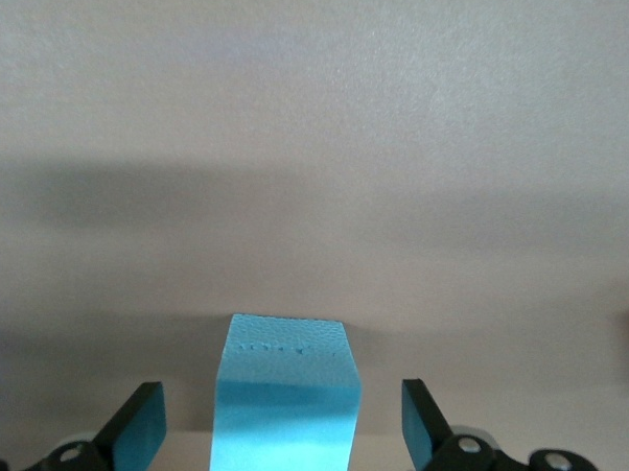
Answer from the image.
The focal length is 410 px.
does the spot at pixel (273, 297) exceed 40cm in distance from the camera nope
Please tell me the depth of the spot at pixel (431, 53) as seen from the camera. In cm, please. The depth is 18.6cm.
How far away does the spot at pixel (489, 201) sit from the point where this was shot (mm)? Somewhere near 206mm.
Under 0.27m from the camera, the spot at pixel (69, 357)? yep
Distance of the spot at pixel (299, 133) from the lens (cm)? The spot at pixel (299, 133) sits about 19.1cm away.
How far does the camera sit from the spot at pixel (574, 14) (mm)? 187mm, roughly.
